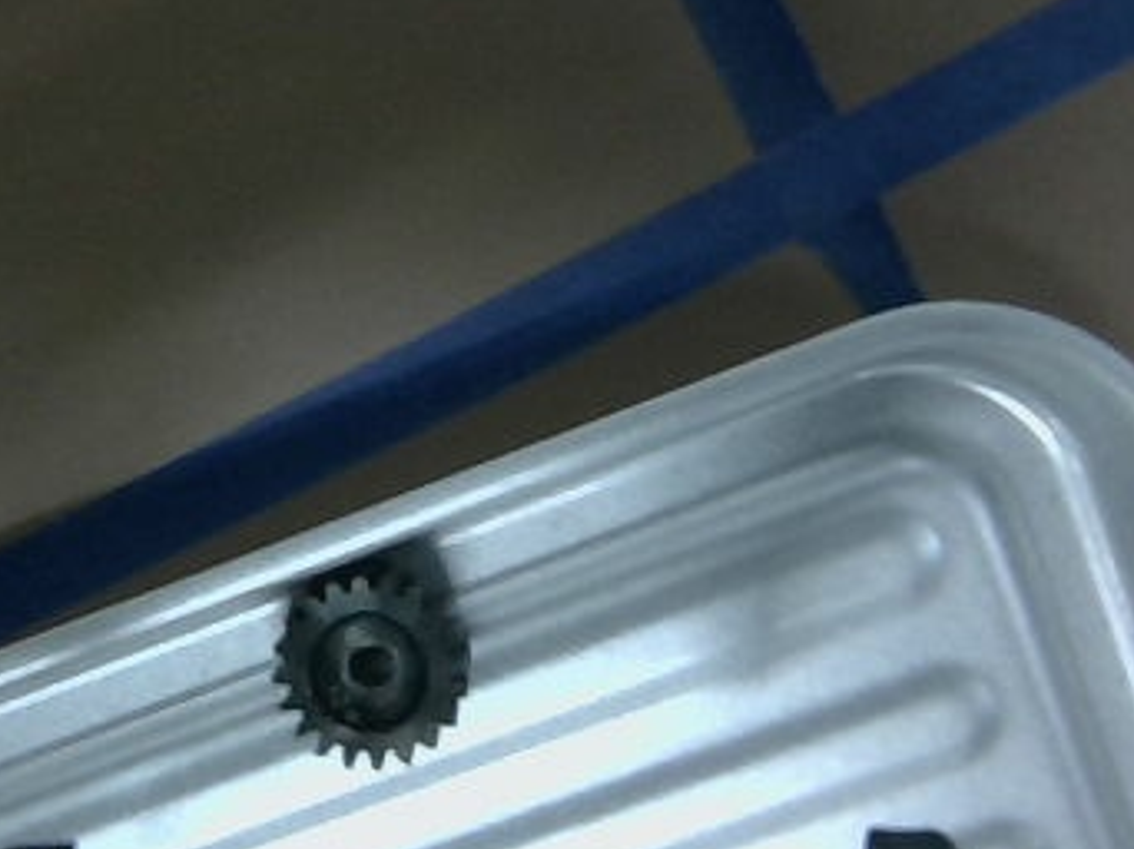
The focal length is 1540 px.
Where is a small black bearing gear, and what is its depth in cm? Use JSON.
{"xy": [369, 671], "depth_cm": 17.1}
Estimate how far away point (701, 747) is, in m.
0.179
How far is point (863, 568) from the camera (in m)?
0.176
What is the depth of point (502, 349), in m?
0.176
